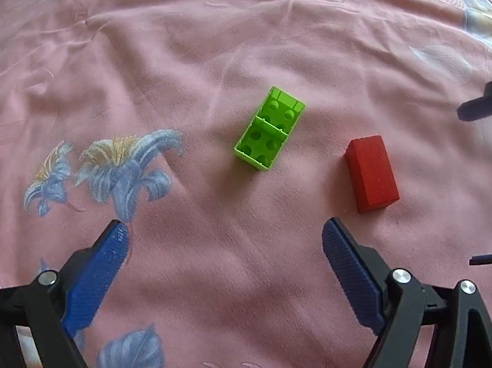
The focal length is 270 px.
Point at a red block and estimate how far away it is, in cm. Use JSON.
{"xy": [374, 185], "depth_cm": 12.6}
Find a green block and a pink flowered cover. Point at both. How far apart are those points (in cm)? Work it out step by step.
Green block: at (273, 123), depth ≈ 14.4 cm
Pink flowered cover: at (98, 86), depth ≈ 20.6 cm
Offset in the image plane ≈ 14.3 cm
Depth offset = 20.6 - 14.4 = 6.2 cm
Distance = sqrt(offset in the image plane^2 + depth offset^2) = sqrt(14.3^2 + 6.2^2) = 15.6 cm
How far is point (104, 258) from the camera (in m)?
0.090
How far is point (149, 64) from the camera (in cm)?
20.5
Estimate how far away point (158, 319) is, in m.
0.124
